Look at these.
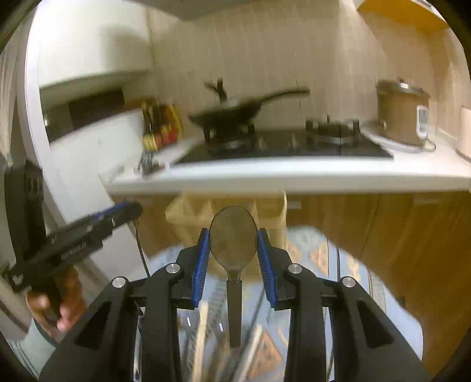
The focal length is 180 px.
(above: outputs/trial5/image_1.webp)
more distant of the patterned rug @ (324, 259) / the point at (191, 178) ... point at (191, 178)
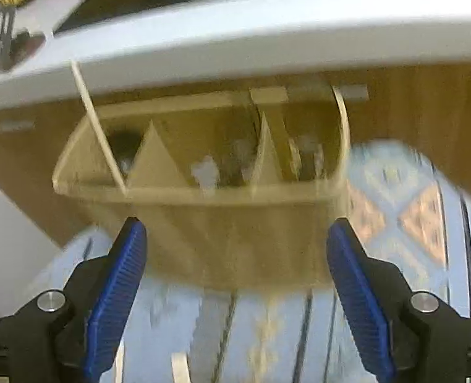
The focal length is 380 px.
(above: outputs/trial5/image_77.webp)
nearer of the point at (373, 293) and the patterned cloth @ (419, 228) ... point at (373, 293)
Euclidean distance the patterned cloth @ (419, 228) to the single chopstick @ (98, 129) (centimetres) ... 26.8
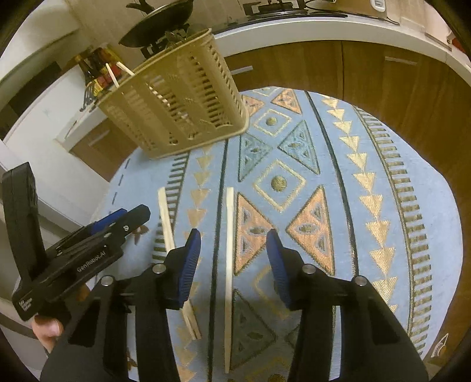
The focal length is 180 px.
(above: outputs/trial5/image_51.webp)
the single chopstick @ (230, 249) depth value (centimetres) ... 16.9
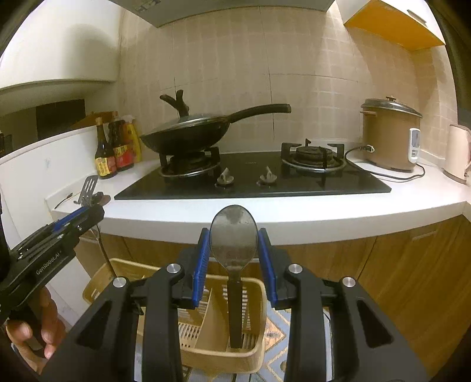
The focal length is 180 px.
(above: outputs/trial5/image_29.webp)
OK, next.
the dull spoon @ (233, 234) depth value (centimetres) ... 12.0
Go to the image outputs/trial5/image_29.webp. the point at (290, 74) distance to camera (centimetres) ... 65.8
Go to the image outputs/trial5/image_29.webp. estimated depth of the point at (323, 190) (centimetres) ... 35.0
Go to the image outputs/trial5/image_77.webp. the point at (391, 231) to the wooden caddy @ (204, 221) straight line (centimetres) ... 17.0
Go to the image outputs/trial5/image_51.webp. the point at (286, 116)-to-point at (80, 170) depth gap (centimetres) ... 33.6
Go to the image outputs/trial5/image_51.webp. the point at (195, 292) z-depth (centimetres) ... 15.8
